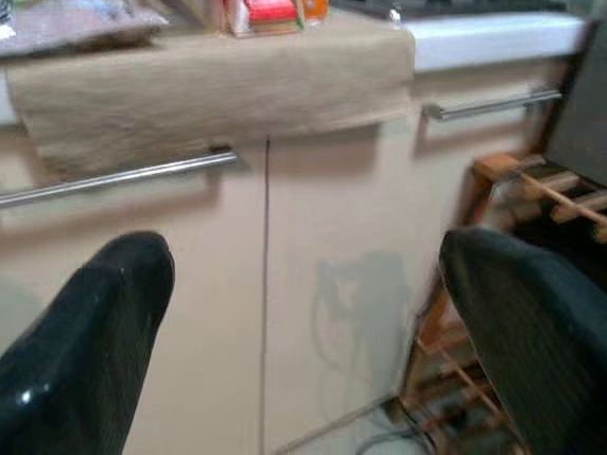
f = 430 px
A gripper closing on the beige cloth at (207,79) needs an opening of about 80 millimeters.
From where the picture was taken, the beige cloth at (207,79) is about 300 millimeters away.
